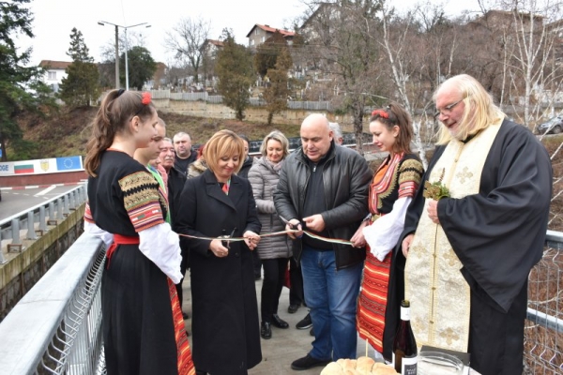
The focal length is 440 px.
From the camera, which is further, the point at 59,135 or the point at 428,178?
the point at 59,135

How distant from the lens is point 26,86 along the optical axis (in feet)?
98.3

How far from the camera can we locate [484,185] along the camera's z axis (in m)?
2.45

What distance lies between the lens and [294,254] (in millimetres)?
3641

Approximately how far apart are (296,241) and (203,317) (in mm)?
937

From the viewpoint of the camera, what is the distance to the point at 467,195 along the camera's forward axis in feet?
7.91

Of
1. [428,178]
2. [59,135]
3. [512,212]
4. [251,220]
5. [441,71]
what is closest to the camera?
[512,212]

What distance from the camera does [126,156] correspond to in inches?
88.0

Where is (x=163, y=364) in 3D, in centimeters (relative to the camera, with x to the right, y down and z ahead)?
(-63, 95, 236)

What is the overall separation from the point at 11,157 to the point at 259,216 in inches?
1281

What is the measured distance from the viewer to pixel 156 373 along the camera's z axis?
233 centimetres

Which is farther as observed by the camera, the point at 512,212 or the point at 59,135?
the point at 59,135

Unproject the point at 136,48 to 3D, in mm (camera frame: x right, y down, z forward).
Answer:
(-14749, -14176, 44781)

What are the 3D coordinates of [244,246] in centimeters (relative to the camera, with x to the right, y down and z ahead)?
(-27, 43, 322)

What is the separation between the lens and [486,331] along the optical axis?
2.39 metres

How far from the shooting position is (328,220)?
10.5 feet

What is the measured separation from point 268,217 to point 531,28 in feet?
27.5

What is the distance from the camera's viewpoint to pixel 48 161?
26594 millimetres

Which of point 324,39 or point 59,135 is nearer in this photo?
point 324,39

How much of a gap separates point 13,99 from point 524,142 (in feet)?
107

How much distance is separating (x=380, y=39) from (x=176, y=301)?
712 inches

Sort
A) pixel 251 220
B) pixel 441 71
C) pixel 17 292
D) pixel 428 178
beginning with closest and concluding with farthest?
1. pixel 428 178
2. pixel 251 220
3. pixel 17 292
4. pixel 441 71

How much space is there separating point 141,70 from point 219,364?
45876 mm
